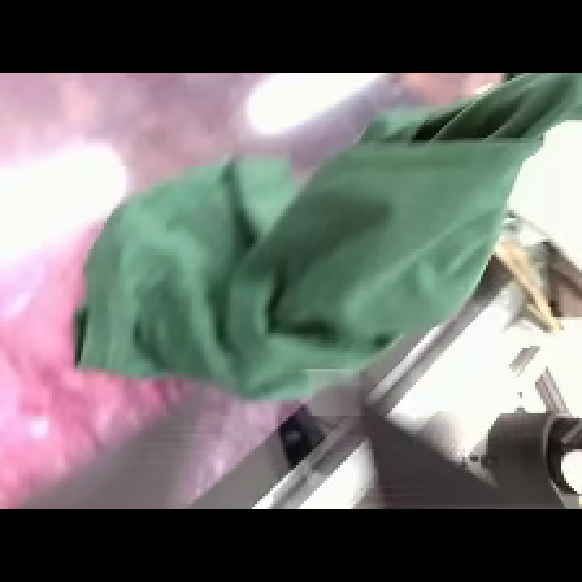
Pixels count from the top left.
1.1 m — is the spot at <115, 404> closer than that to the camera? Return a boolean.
True

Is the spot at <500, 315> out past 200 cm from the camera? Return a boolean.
False

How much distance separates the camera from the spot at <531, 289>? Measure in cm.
84.6 cm.

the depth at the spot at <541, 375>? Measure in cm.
82.0 cm.

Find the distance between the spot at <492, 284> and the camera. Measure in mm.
832 mm.

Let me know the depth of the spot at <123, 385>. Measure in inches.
19.3 in.

